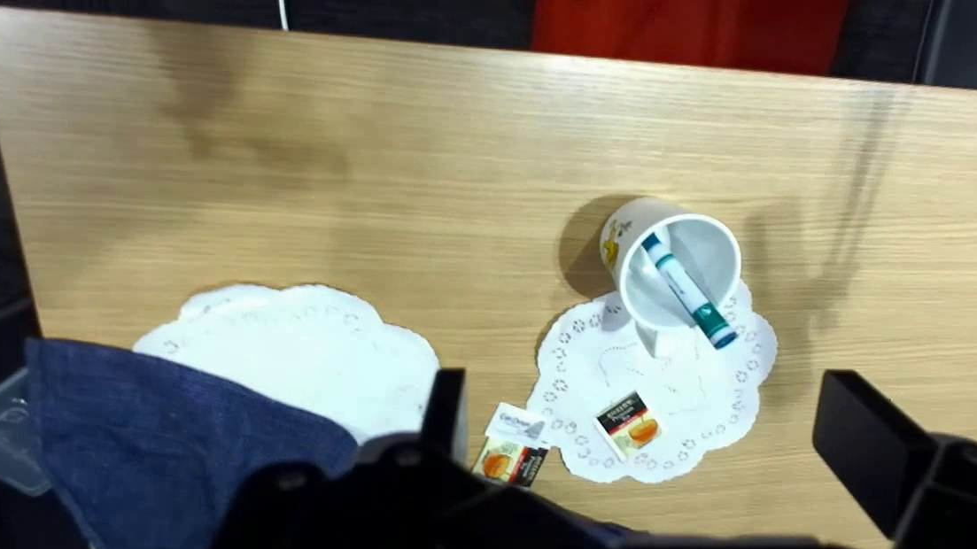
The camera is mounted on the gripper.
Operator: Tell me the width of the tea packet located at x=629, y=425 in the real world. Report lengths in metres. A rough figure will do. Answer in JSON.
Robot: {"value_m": 0.05}
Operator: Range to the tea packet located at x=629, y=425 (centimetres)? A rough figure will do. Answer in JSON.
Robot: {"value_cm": 64}
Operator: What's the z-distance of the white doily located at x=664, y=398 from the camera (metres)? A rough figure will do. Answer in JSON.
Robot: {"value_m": 0.64}
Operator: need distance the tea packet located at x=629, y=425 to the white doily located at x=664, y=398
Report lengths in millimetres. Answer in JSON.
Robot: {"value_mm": 43}
